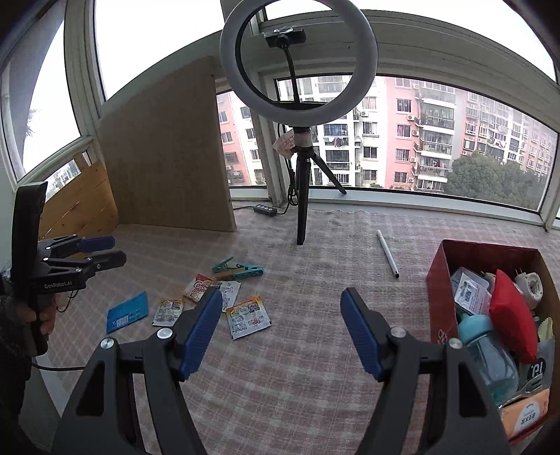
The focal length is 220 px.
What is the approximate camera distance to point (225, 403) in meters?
0.21

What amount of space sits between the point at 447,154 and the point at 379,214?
9.33 inches

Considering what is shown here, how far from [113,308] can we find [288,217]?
470 mm

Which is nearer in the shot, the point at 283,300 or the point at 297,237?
the point at 283,300

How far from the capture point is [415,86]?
12.08 inches

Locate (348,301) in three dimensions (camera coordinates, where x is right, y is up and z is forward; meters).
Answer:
(0.034, -0.034, 0.101)

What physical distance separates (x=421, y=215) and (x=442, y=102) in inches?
10.82

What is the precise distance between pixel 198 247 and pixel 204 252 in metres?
0.03

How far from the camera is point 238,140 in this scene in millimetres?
517

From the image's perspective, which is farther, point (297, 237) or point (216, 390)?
point (297, 237)

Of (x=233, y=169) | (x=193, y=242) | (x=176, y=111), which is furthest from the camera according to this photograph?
(x=233, y=169)

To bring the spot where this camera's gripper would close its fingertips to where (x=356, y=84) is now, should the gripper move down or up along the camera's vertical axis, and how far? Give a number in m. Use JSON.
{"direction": "up", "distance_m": 0.236}

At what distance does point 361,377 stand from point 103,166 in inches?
39.88

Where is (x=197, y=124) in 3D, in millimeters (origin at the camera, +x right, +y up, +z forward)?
(-180, 233, 395)

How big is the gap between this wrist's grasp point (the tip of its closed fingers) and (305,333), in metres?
0.19

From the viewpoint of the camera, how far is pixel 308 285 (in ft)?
1.14

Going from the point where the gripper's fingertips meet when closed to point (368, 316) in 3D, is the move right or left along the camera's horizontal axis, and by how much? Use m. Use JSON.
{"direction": "right", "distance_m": 0.037}

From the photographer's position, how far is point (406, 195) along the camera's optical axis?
1.536 ft

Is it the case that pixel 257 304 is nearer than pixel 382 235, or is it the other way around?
pixel 257 304

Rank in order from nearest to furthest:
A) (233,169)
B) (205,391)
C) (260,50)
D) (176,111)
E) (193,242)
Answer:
(205,391) → (260,50) → (176,111) → (193,242) → (233,169)

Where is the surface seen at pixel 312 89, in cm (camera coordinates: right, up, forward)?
(6.9, 31.4, 39.0)

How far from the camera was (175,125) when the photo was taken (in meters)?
0.41

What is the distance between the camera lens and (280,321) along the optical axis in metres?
0.30

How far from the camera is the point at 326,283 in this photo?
0.34m

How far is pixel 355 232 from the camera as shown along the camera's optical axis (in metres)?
0.42

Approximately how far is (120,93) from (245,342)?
75.2cm

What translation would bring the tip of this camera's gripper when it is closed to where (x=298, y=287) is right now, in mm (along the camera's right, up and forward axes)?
(28, -52, 219)
